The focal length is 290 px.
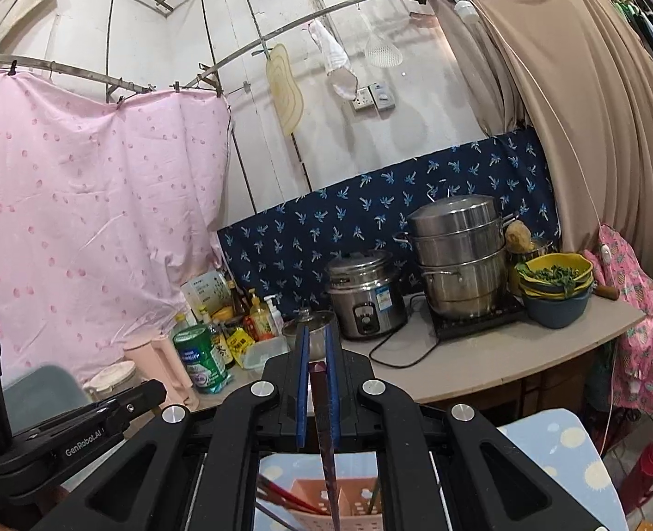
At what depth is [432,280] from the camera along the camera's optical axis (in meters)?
0.760

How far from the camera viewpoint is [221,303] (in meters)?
1.173

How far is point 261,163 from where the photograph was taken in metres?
1.235

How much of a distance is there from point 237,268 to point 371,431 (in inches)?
50.55

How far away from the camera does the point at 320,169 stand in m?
1.189

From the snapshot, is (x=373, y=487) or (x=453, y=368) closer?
(x=373, y=487)

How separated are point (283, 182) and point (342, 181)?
0.267 metres

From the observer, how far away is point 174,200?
974 mm

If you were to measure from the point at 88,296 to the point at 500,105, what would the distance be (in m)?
1.544

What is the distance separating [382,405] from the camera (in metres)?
0.066

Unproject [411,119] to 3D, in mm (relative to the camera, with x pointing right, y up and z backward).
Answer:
(360, 611, -1058)

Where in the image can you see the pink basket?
[317, 513]

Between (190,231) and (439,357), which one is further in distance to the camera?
(190,231)

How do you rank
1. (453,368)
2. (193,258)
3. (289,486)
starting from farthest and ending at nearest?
(193,258)
(453,368)
(289,486)

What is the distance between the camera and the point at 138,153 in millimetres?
851

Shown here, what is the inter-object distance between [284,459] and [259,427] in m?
0.603

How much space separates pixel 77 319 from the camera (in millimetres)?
534

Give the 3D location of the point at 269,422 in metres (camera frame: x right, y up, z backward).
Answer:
(-0.015, -0.041, -0.066)
